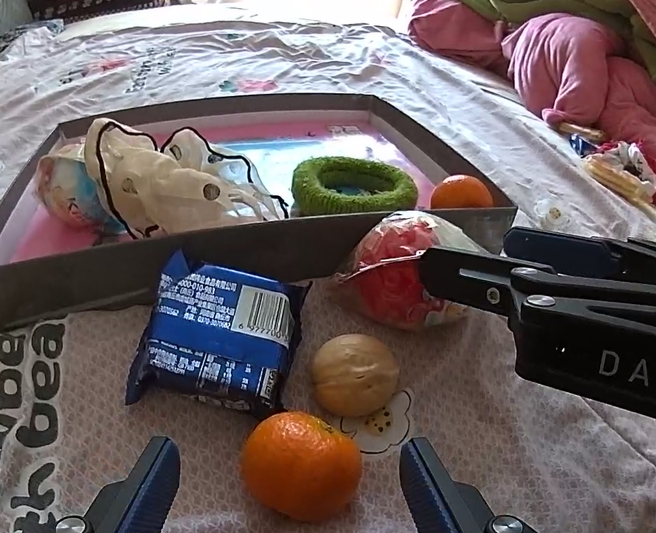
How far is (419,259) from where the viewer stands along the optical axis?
153 mm

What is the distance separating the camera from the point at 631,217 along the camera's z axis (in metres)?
0.331

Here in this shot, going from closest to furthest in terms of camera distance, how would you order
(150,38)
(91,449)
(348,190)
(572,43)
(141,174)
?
1. (91,449)
2. (141,174)
3. (348,190)
4. (572,43)
5. (150,38)

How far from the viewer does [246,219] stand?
0.191 meters

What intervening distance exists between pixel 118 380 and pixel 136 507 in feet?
0.300

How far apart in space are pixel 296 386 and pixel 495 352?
99 millimetres

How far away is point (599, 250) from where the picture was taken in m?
0.155

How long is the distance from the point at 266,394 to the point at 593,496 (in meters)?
0.147

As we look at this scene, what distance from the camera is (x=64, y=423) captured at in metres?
0.131

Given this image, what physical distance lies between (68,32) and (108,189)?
1.420 meters

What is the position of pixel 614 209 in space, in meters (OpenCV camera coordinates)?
(0.288, -0.070, 0.344)

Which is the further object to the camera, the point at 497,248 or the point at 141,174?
the point at 497,248

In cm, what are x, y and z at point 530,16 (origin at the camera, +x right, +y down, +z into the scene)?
(45.4, -57.8, 72.6)

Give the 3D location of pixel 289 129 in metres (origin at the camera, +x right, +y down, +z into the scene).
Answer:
(-0.033, -0.126, 0.365)

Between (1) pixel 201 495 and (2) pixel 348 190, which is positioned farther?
(2) pixel 348 190

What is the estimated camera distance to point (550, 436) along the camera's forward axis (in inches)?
6.14

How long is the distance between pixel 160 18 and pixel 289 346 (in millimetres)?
1313

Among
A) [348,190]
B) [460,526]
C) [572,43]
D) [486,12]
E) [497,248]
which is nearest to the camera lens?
[460,526]

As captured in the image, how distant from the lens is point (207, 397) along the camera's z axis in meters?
0.144

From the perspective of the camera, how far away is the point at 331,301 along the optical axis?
19.8cm

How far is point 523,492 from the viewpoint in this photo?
133 mm

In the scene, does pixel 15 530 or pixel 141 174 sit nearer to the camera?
pixel 15 530

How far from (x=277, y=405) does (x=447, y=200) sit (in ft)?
0.487
